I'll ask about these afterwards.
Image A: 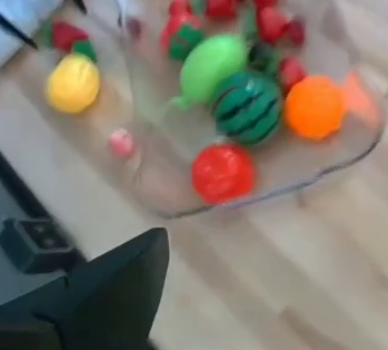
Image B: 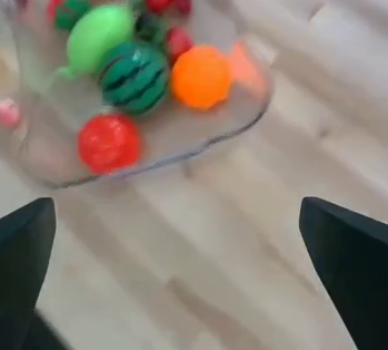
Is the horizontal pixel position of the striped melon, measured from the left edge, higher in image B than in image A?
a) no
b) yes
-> a)
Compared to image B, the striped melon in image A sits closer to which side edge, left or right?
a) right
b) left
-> a)
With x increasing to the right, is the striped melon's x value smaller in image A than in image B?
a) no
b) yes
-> a)
